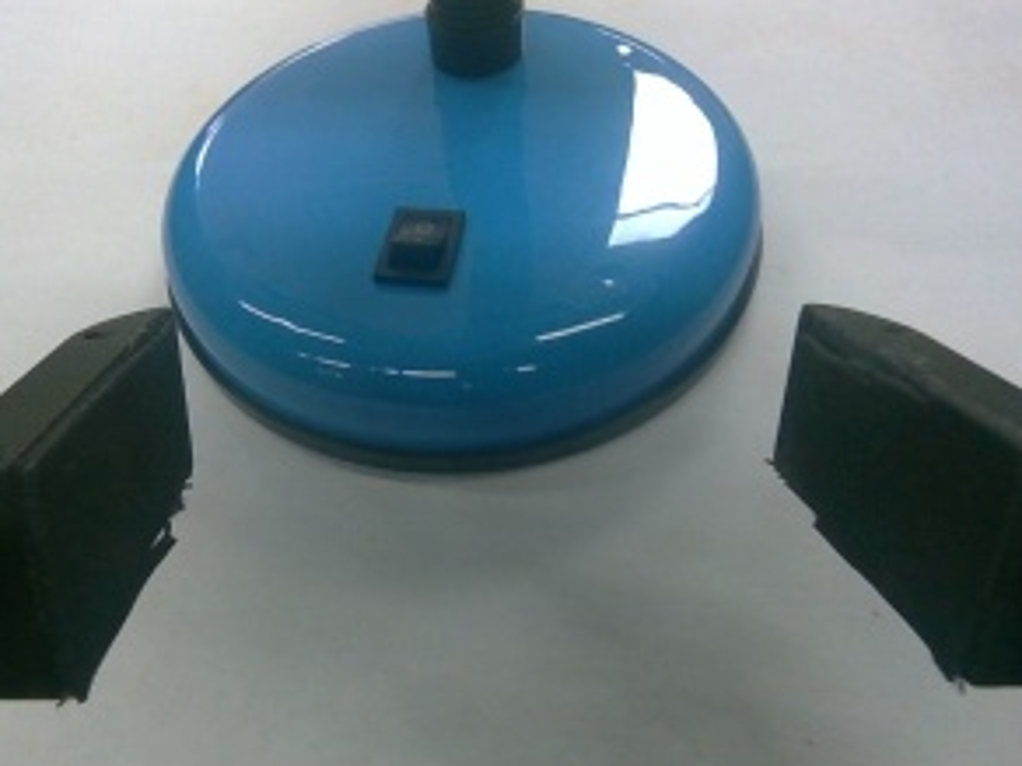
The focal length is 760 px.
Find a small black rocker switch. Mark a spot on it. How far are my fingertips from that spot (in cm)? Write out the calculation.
Where the fingertips would meet: pixel (489, 400), depth ≈ 11.2 cm
Small black rocker switch: pixel (418, 243), depth ≈ 15.2 cm
Ahead = object depth - fingertip depth = 15.2 - 11.2 = 4.0 cm
Right of the fingertips ≈ -1.1 cm
Down from the fingertips ≈ -2.9 cm
Distance = √(ahead² + right² + down²) = √(4.0² + (-1.1)² + (-2.9)²) = 5.1 cm
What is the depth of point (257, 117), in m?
0.19
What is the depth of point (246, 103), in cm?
19.1
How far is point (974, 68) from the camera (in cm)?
22.0
